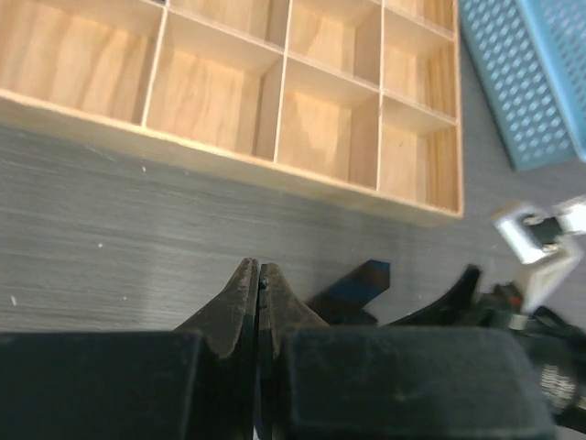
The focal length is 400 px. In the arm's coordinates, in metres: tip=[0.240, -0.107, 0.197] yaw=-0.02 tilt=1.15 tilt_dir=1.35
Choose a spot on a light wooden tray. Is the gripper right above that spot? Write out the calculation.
Light wooden tray: at (313, 116)
Where the gripper would land: (162, 294)
Offset right in the picture ~ 0.142 m
Offset up in the picture ~ 0.186 m
Picture right, in the arm's axes = (cos(yaw), sin(yaw)) = (cos(-0.02), sin(-0.02)) = (1.000, -0.020)
Picture up, in the arm's axes = (-sin(yaw), cos(yaw)) = (0.020, 1.000)
Move = offset right * picture right + offset up * picture up = 0.142 * (1.000, -0.020) + 0.186 * (0.020, 1.000) = (0.146, 0.183) m
New position = tip + move = (0.240, -0.107) + (0.146, 0.183) = (0.386, 0.076) m
Length of the move = sqrt(0.146**2 + 0.183**2) = 0.234 m
Lined up (within 0.02 m)? 0.234 >= 0.02, so no
